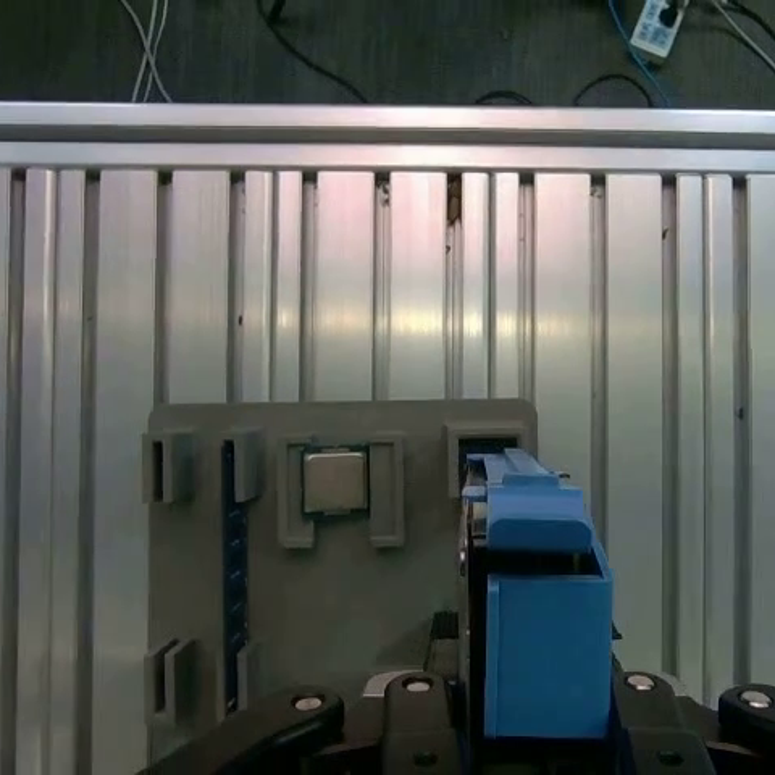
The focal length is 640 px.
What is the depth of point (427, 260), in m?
0.35
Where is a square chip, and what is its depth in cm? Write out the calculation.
Location: (335, 480)
Opposite edges: (335, 449), (335, 514)
Size in the image = 514 - 449 = 65 px
Real size ≈ 3.3 cm
Distance = focal length × real size / size in the image = 640 × 3.3 / 65 = 32.5 cm
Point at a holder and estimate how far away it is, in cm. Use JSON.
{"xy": [335, 630], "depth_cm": 33.8}
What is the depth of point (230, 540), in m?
0.32
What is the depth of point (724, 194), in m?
0.36
